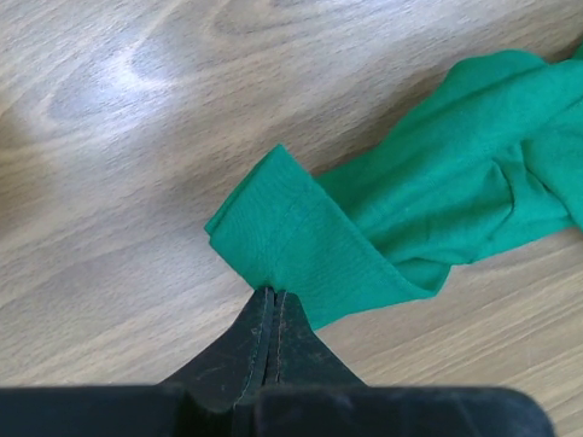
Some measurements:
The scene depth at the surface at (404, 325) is 23.5 centimeters.
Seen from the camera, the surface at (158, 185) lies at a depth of 19.2 centimeters.
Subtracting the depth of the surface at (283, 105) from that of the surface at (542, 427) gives -15.9 centimeters.
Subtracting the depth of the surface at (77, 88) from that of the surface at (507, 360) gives 7.9 centimeters.
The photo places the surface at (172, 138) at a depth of 18.7 centimeters.
